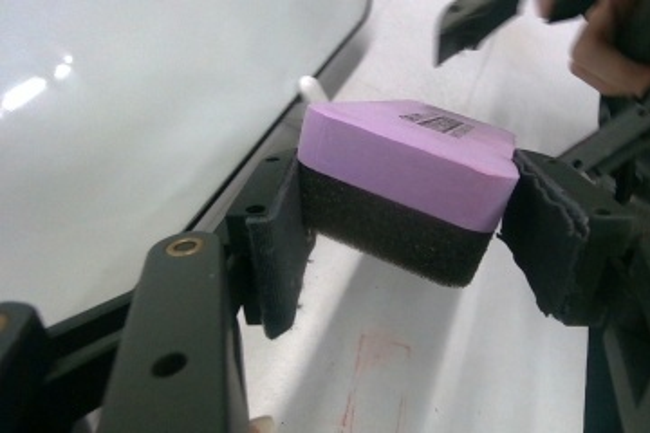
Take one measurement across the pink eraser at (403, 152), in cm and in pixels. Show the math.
Real size ≈ 5.0 cm
Edges: (304, 119), (511, 188)
Size in the image = √((511 − 304)² + (188 − 119)²) = 218 px
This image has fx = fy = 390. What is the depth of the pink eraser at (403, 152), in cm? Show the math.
Depth = focal length × real size ÷ size in the image = 390 × 5.0 ÷ 218 = 8.9 cm
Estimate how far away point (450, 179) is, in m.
0.087
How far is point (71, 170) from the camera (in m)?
0.117
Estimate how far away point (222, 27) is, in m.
0.161
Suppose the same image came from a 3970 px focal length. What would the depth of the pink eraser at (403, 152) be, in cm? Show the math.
Depth = focal length × real size ÷ size in the image = 3970 × 5.0 ÷ 218 = 91.1 cm
